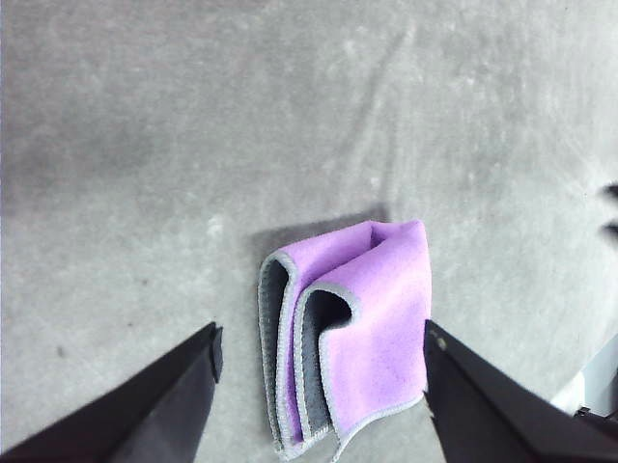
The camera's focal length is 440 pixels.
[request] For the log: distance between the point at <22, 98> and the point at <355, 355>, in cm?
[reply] 21.3 centimetres
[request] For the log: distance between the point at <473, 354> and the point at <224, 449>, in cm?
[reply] 18.3 centimetres
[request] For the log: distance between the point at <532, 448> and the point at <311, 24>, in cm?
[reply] 25.0 centimetres
